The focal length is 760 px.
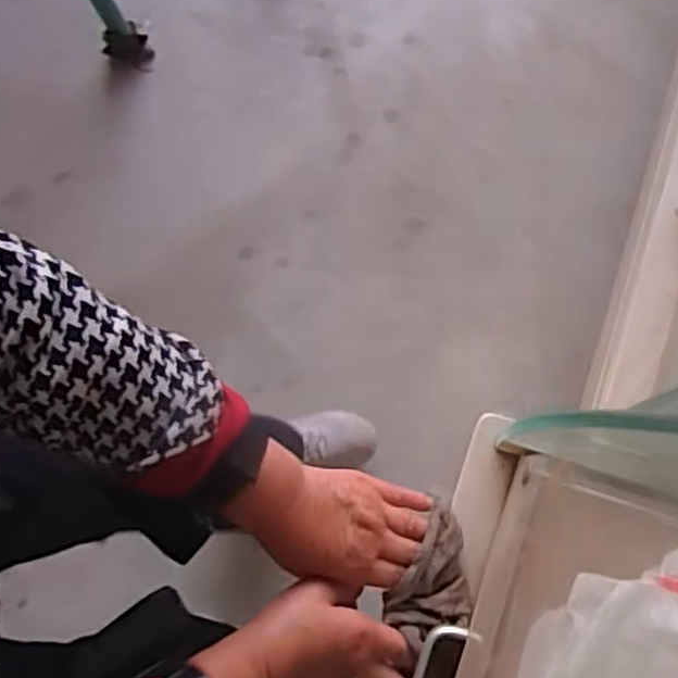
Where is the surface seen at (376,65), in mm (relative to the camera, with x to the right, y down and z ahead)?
(76, -501, 1385)

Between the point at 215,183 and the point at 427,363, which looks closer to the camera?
the point at 427,363

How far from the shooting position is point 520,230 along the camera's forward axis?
1250 millimetres

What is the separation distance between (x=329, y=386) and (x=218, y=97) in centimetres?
56.7

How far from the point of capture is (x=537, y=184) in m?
1.264

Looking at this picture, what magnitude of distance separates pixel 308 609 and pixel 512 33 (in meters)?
1.192

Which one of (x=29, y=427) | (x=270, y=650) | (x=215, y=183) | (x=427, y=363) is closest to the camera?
(x=29, y=427)

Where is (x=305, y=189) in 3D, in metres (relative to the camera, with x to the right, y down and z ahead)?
(-0.048, -0.260, 1.331)

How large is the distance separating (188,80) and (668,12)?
0.877 meters

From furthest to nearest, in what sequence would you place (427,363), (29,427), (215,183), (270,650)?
(215,183), (427,363), (270,650), (29,427)

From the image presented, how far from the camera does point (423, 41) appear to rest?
1383mm

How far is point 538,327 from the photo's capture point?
119.2 cm

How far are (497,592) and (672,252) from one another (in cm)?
31.0

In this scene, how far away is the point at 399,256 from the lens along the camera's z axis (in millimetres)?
1291

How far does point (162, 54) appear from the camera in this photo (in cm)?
146.5

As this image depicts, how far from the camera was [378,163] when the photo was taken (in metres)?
1.329

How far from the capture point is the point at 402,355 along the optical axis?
1263 mm

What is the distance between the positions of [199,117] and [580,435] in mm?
1081

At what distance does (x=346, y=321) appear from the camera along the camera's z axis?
1.295m

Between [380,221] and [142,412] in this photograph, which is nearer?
[142,412]

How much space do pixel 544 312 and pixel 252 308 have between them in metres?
0.489

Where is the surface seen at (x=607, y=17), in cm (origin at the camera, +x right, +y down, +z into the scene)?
(49.5, -59.2, 131.9)

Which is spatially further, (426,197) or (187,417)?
(426,197)
